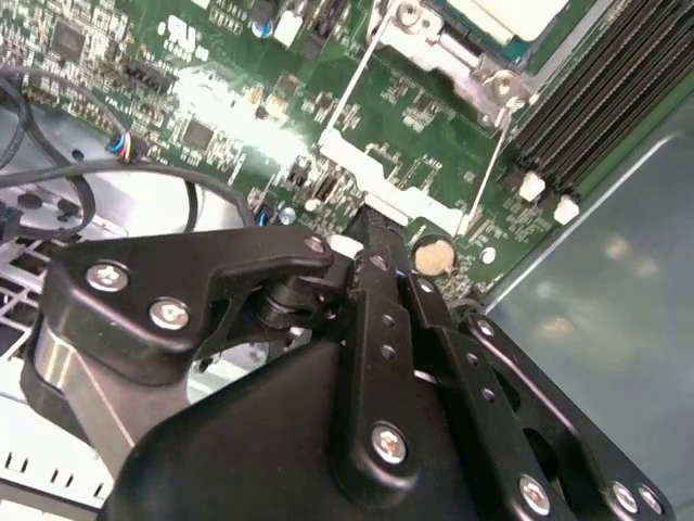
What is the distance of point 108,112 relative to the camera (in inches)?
6.59

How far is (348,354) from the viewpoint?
0.267ft

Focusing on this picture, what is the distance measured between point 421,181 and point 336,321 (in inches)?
4.41

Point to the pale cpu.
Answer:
[511,14]

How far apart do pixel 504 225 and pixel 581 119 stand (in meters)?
0.06

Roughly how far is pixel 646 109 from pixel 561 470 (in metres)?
0.16

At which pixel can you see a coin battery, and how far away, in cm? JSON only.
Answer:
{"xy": [434, 256], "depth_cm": 21.0}

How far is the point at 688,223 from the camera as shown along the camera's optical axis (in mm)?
185

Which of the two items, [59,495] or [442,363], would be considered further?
[59,495]

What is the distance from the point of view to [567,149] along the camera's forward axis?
18.1cm

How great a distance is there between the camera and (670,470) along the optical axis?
0.972 ft

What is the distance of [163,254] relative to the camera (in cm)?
8.1

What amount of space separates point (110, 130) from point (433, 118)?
14.0cm

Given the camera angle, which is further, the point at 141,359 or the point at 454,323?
the point at 454,323

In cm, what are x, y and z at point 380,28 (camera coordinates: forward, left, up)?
(15.6, -1.3, 8.4)

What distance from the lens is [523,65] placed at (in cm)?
16.5

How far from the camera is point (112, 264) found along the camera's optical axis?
0.236 feet

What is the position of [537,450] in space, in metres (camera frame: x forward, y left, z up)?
(0.098, -0.044, -0.044)

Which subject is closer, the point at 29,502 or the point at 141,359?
the point at 141,359
